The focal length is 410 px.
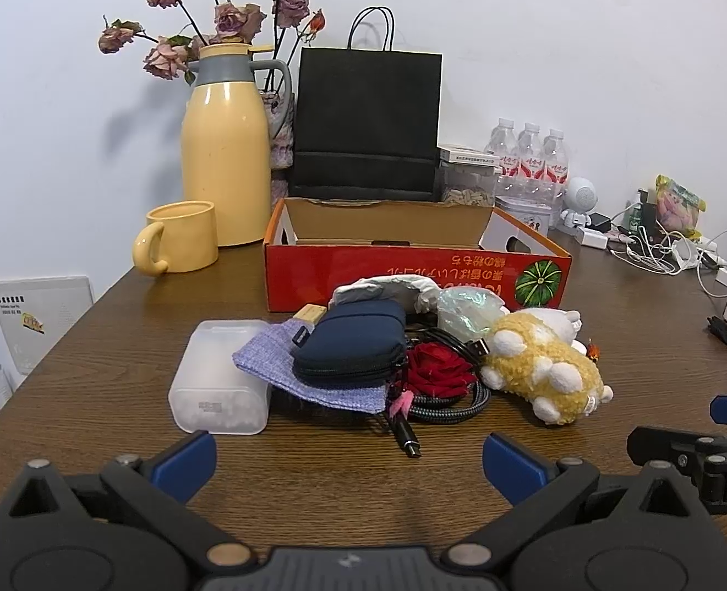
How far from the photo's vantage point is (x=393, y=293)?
36.4 cm

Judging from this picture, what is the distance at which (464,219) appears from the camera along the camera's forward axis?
0.62 m

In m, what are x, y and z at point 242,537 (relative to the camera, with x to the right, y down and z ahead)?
(-0.063, 0.125, 0.179)

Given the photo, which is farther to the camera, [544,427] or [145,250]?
[145,250]

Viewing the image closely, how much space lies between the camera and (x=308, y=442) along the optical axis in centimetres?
24.9

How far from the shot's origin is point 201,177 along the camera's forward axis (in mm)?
545

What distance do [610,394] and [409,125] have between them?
579 mm

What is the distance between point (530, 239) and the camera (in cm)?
50.4

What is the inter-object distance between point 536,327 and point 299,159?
1.838ft

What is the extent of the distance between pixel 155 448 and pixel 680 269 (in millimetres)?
994

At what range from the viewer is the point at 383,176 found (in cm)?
72.7

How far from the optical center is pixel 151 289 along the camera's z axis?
45.2cm

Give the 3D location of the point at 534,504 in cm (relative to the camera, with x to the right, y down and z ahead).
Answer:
(3.6, 4.2, 7.2)

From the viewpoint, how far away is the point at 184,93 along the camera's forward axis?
2.406ft

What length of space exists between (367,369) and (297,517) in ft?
0.32

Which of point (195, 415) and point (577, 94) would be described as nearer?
point (195, 415)

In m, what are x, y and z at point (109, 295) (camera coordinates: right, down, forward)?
(-0.313, -0.008, 0.436)

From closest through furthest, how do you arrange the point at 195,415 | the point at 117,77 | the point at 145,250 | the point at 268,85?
the point at 195,415, the point at 145,250, the point at 268,85, the point at 117,77

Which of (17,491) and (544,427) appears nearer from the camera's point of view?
(17,491)

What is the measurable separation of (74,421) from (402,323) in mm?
262

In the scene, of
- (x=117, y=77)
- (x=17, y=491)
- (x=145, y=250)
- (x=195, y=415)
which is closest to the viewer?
(x=17, y=491)

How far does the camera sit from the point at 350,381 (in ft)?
0.80

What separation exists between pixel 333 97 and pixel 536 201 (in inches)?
18.40
